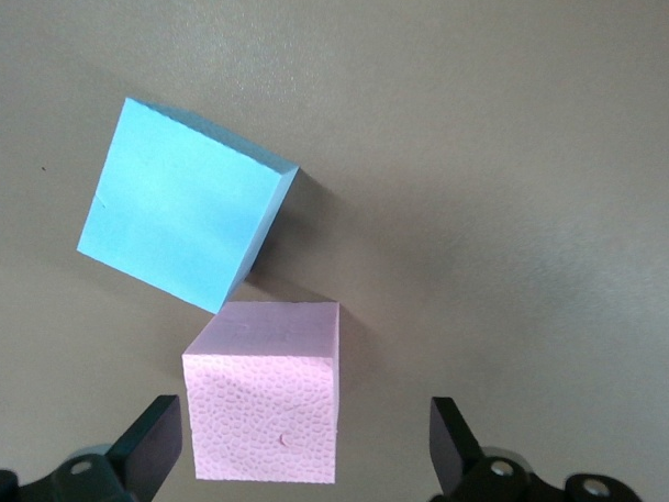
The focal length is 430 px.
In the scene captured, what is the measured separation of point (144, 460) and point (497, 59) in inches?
8.30

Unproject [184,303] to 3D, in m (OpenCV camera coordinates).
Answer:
(-0.081, 0.028, 0.227)

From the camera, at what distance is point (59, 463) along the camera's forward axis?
253mm

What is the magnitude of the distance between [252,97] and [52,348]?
0.178 m

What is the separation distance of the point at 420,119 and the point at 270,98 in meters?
0.071

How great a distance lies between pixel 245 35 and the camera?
7.72 inches

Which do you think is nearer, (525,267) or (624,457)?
(525,267)

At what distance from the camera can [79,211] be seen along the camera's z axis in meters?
0.217

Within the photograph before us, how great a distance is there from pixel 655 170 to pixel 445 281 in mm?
113

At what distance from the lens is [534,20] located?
0.192 meters

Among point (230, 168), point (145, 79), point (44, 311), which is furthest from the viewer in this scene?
point (44, 311)

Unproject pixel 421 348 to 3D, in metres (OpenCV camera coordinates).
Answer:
(0.047, 0.053, 0.231)

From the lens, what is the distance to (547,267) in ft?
0.716

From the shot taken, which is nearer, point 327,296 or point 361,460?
point 327,296

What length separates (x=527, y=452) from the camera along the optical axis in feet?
0.799

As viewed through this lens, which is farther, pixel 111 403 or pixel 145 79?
pixel 111 403

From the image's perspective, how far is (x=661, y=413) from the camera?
235 mm

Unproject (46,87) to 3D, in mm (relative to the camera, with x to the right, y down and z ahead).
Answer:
(-138, -78, 203)

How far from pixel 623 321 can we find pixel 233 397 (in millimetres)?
202

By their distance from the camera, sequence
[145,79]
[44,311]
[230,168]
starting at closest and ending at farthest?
[230,168]
[145,79]
[44,311]

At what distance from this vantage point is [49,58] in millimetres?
200

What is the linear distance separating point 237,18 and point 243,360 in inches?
5.99

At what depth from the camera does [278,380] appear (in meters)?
0.169
